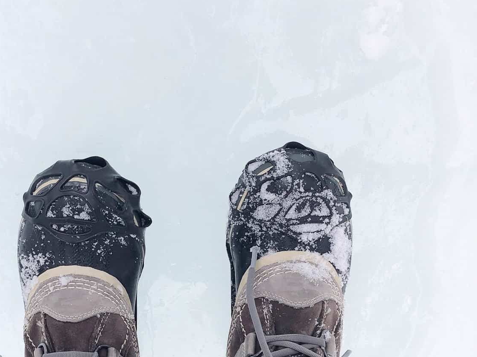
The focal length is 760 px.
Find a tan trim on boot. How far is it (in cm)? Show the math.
Pixel: (78, 294)
Endpoints: (29, 294), (128, 296)
Apparent span = sqrt((128 - 29)^2 + (296 - 294)^2) = 99 px
Physical span ≈ 8.8 cm
Depth = focal length * physical span / apparent span = 760 * 8.8 / 99 = 67.6 cm
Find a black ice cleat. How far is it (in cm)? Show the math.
Pixel: (289, 209)
Endpoints: (226, 235), (346, 188)
Apparent span = sqrt((346 - 226)^2 + (235 - 188)^2) = 129 px
Physical span ≈ 11.8 cm
Depth = focal length * physical span / apparent span = 760 * 11.8 / 129 = 69.5 cm
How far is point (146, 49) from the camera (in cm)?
75.1
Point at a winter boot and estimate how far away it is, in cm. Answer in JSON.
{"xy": [75, 324], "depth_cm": 66.3}
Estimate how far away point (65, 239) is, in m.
0.68
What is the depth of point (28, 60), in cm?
75.3
